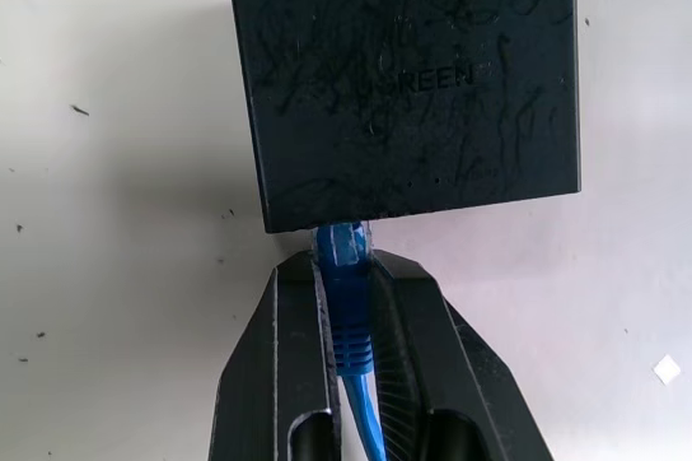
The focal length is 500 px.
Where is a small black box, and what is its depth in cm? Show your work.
Position in the image: (410, 64)
Edges: (248, 97), (575, 53)
Span in pixels = √((575 - 248)² + (97 - 53)²) = 330 px
Real span ≈ 4.9 cm
Depth = focal length × real span / span in pixels = 500 × 4.9 / 330 = 7.4 cm
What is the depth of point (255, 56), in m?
0.07
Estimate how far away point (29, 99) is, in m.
0.10
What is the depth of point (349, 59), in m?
0.07
